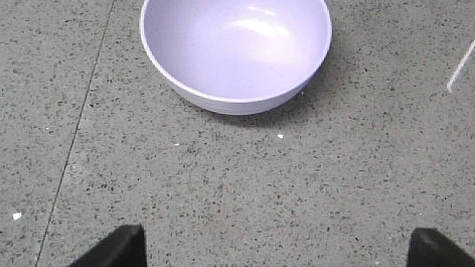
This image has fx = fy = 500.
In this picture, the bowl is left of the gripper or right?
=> Left.
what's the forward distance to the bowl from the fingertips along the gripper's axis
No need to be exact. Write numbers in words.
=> Thirty centimetres.
